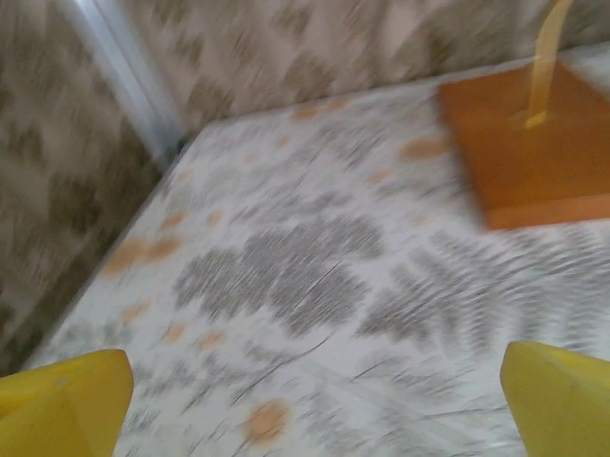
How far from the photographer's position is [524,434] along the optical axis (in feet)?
0.280

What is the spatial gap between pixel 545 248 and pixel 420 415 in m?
0.124

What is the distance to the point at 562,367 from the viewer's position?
0.243ft

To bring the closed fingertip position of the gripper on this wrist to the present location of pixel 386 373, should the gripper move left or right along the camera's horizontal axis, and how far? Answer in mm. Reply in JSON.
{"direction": "right", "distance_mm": 37}

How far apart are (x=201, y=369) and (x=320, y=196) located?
0.164 m

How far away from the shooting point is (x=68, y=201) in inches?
14.94

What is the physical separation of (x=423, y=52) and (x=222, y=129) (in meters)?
0.266

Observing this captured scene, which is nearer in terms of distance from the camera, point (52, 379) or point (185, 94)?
point (52, 379)

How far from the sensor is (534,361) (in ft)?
0.263

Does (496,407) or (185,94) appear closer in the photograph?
(496,407)

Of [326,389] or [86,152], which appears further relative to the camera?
[86,152]

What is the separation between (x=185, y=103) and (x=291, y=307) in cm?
39.7

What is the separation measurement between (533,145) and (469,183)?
0.162 ft

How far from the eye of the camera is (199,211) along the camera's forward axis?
34.5 centimetres

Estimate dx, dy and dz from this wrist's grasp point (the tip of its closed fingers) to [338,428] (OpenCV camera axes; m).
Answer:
(0.012, 0.057, 0.075)

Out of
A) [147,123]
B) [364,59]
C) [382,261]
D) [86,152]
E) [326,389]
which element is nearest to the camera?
[326,389]

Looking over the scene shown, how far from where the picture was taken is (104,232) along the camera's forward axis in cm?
42.1

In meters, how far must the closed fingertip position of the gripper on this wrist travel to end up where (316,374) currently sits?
0.107

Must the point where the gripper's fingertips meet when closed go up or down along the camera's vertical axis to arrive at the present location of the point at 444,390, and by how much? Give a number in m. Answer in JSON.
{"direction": "down", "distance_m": 0.040}

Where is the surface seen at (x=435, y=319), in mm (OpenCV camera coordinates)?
(68, 48, 199)

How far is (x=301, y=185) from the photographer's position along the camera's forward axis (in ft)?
1.096

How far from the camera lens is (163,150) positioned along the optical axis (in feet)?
1.721

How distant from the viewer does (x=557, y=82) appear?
0.319 meters

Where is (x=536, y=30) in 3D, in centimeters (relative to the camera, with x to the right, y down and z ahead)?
(25.0, -21.8, 40.3)

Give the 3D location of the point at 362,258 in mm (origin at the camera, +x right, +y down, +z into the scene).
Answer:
(36, 19, 246)

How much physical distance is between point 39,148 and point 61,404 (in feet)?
1.226

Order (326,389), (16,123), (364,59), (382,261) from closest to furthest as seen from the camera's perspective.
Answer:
(326,389)
(382,261)
(16,123)
(364,59)
